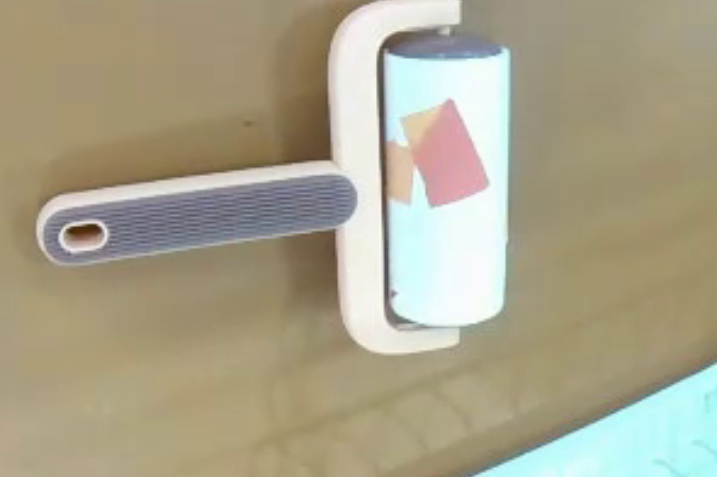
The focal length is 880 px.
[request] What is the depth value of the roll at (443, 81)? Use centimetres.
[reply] 28.4 centimetres
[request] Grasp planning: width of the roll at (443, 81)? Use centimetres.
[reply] 4.3 centimetres
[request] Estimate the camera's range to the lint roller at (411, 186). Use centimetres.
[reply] 30.2 centimetres
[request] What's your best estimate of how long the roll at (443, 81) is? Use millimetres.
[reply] 103 millimetres
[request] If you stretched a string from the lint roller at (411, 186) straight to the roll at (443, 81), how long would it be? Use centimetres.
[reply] 3.9 centimetres
